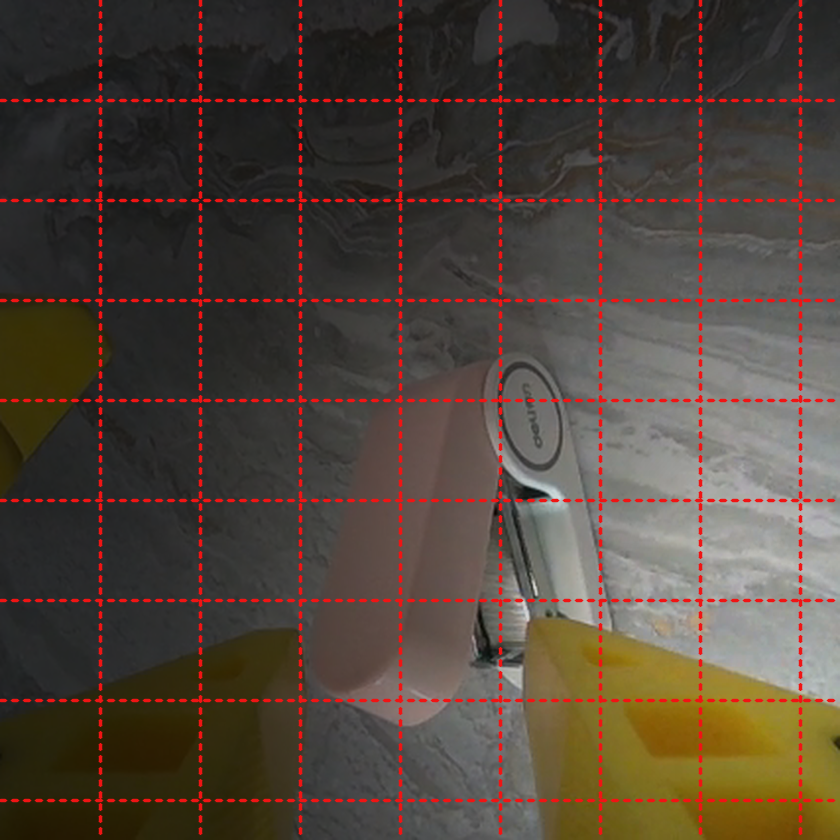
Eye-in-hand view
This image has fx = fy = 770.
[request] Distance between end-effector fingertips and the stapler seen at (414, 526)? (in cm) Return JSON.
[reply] {"answer_cm": 3.2}
